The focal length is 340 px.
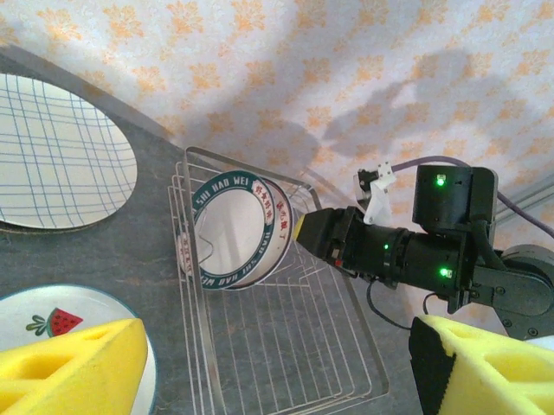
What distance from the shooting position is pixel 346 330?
0.71 meters

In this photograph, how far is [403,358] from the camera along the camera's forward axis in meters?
0.79

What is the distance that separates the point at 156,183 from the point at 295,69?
310mm

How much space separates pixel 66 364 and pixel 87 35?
1.944 ft

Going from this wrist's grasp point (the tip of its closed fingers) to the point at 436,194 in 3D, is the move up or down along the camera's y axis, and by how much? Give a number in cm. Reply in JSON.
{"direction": "up", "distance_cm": 4.7}

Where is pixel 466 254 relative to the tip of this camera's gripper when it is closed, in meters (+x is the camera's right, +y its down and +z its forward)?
(0.165, 0.005, 0.197)

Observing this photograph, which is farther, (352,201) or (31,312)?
(352,201)

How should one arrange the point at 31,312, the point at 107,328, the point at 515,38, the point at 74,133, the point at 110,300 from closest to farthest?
the point at 107,328, the point at 31,312, the point at 110,300, the point at 74,133, the point at 515,38

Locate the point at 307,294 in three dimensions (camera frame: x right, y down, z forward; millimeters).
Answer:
(71, 175, 692)

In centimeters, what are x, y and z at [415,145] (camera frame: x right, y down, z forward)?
(29.9, -13.2, 71.3)

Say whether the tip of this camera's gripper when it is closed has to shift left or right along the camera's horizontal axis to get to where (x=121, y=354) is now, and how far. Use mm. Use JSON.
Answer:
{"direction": "left", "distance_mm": 38}

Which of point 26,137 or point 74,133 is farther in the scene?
point 74,133

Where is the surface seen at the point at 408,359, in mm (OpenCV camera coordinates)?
(321, 358, 801)

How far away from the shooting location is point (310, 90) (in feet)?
2.00

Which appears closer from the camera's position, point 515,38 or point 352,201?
point 515,38

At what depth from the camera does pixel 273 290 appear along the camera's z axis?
637mm

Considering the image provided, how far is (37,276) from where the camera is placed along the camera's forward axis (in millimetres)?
396

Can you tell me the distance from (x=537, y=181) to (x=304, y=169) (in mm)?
571

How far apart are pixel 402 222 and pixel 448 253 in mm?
634

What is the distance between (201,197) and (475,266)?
392 mm

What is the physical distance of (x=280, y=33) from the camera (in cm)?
53.3

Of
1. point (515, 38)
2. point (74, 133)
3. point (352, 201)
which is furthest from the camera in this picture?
point (352, 201)

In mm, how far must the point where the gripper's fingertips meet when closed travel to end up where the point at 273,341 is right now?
512

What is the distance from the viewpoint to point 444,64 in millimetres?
581

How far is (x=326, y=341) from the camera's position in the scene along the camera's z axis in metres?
0.64

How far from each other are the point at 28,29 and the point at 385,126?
2.048 feet

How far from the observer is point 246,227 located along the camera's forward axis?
0.49m
